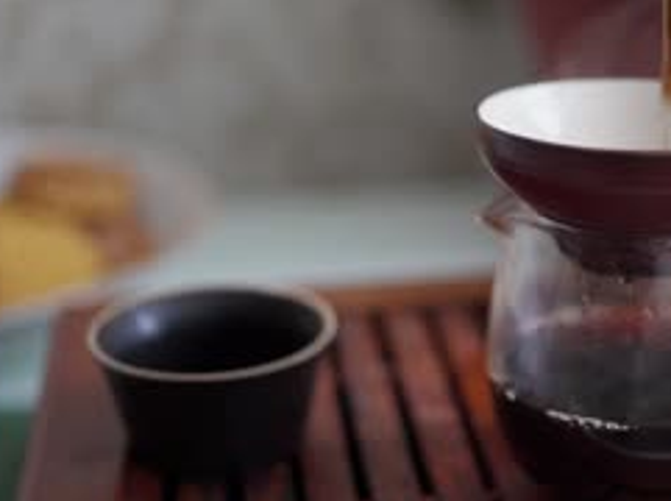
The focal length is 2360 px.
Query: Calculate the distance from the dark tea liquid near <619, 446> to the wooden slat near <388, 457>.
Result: 3.4 in
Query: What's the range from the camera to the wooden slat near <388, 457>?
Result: 26.8 in
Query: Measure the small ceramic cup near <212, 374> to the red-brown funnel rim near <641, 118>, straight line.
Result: 5.5 in
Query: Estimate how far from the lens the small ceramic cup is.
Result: 25.9 in
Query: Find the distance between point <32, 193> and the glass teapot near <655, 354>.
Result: 14.9 in
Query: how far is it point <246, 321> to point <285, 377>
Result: 1.8 in
